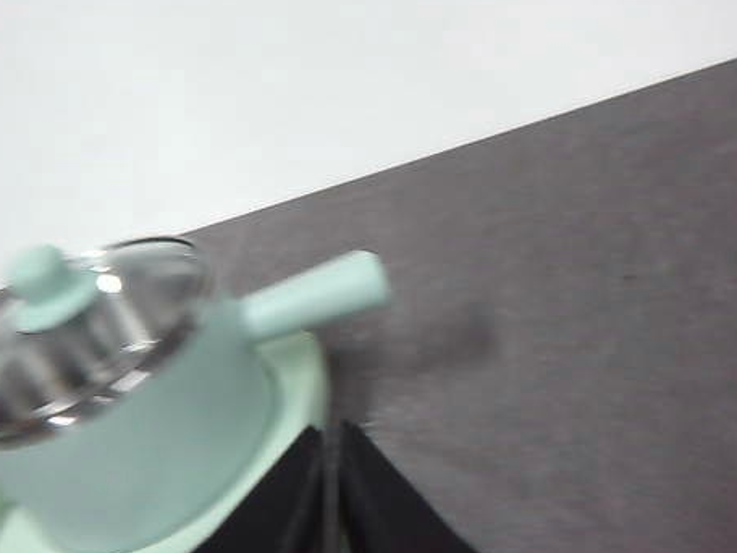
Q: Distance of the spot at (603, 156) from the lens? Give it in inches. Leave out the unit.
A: 25
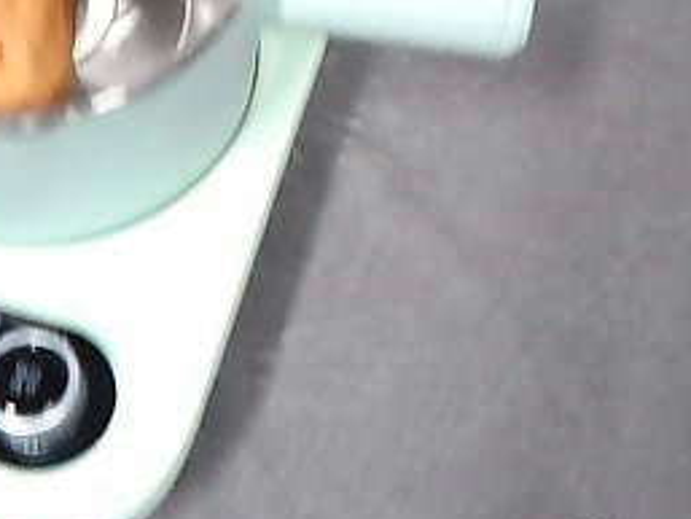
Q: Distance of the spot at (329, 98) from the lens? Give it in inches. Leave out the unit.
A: 20
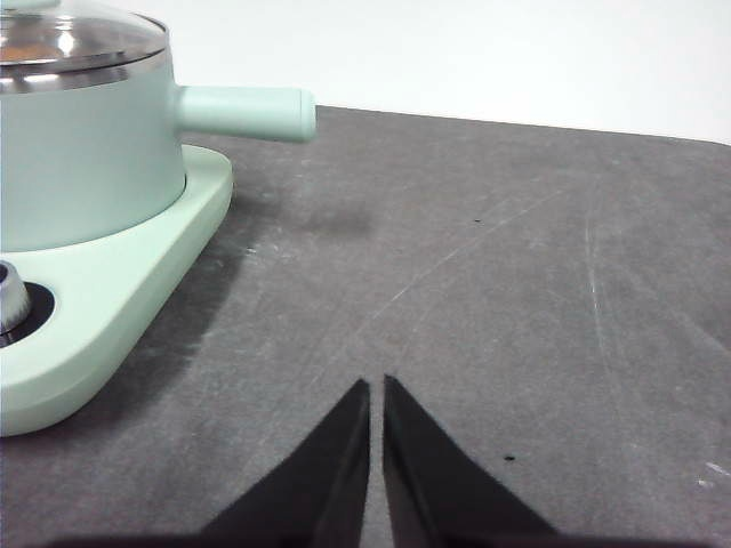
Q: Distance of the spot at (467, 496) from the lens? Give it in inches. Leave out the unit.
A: 3
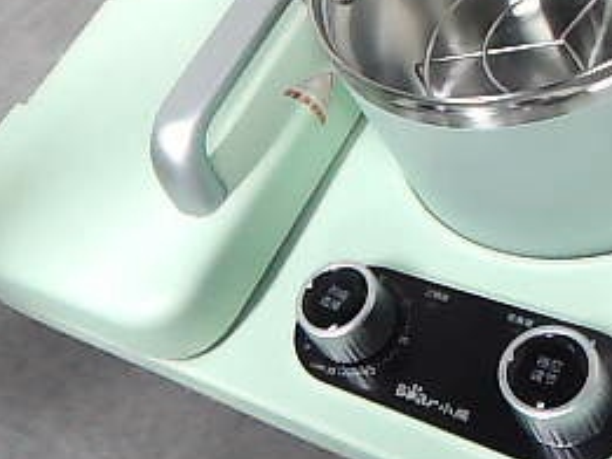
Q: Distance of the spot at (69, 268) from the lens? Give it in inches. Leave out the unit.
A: 17
